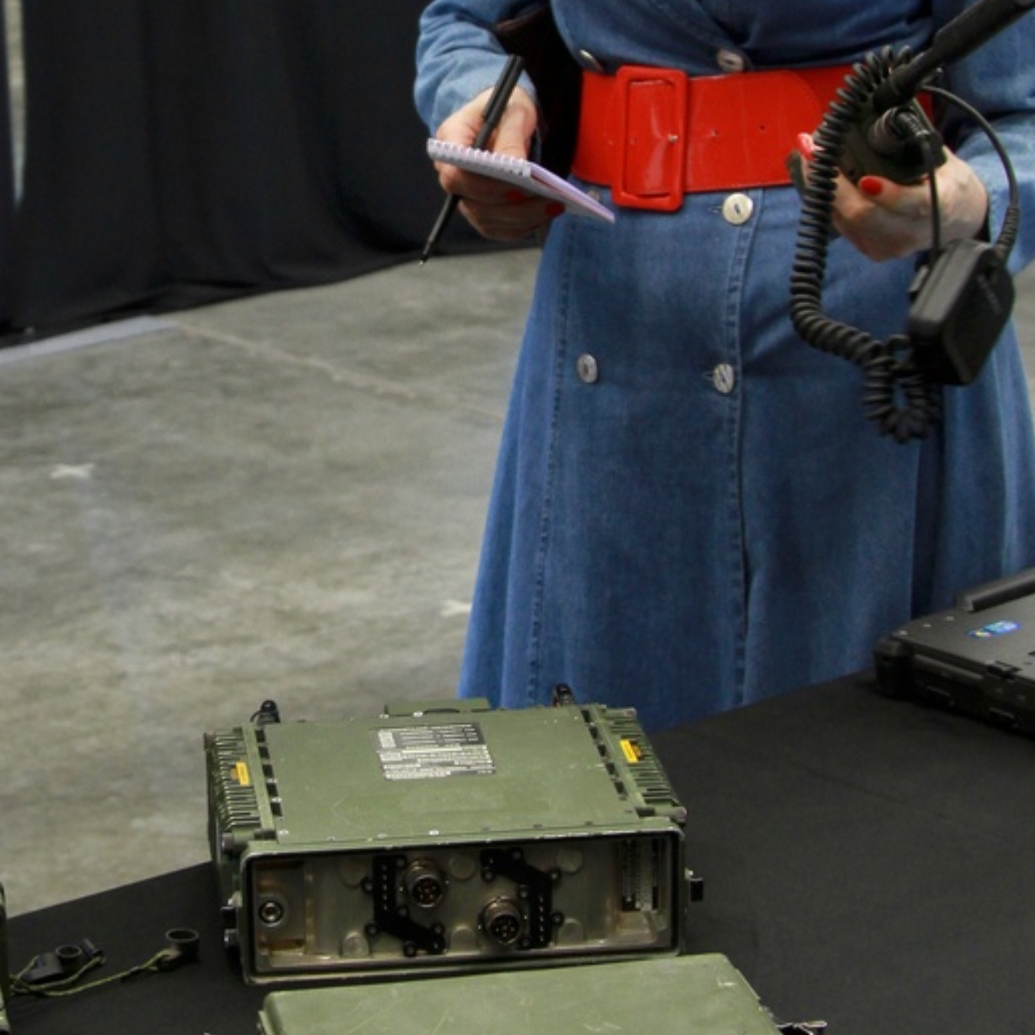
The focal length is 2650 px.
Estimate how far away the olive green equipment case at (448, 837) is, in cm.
124.9
